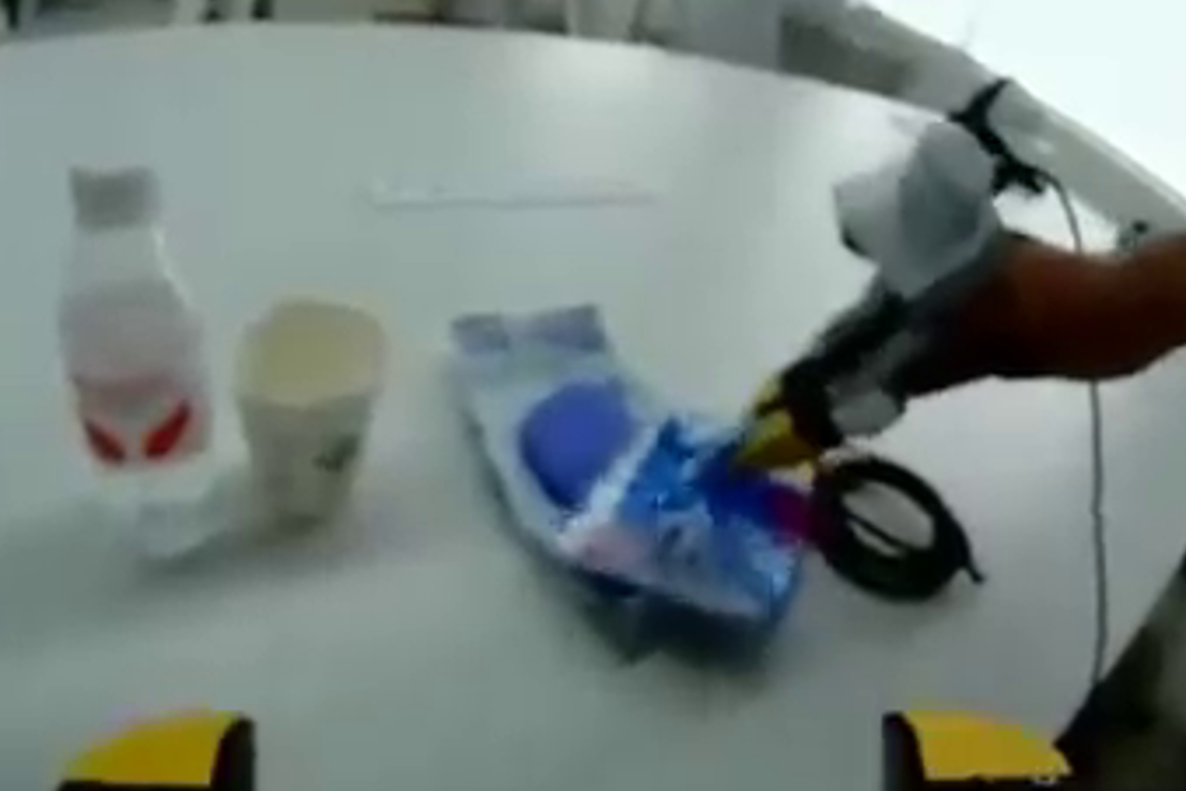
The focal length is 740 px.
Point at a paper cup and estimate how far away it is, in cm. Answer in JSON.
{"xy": [309, 383], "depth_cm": 29.9}
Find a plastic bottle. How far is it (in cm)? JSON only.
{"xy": [138, 369], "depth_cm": 22.2}
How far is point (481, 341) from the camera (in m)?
0.431
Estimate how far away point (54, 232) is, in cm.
44.1
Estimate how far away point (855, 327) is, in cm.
36.5
